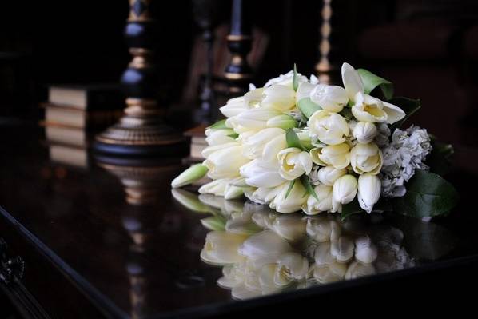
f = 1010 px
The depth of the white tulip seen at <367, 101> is 126.7 cm.
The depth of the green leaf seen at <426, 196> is 130.7 cm.
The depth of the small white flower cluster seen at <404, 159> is 131.0 cm.
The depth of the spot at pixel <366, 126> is 125.6 cm.
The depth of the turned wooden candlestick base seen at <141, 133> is 195.4 cm.
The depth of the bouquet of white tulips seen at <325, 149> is 127.8 cm.
